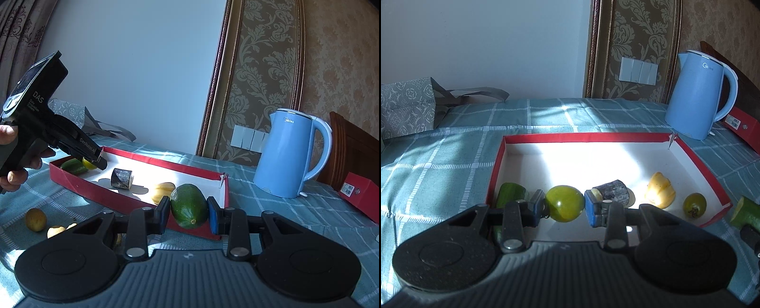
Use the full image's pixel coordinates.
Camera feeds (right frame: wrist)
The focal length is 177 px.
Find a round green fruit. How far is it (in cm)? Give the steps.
Pixel: (565, 203)
Opposite edges: (559, 185), (572, 221)
Span in pixels = sqrt((572 - 559)**2 + (221 - 185)**2) = 38 px
Actual span ~ 3.0 cm
Depth = focal length * actual span / span in pixels = 177 * 3.0 / 38 = 14.0 cm
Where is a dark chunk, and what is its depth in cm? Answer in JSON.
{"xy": [612, 191], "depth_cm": 17.5}
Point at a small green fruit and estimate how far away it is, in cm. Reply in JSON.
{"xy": [694, 204], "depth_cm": 16.9}
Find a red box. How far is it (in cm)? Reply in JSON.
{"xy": [582, 137], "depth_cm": 27.9}
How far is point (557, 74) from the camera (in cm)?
56.5
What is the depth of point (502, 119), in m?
0.373
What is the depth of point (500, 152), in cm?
22.7
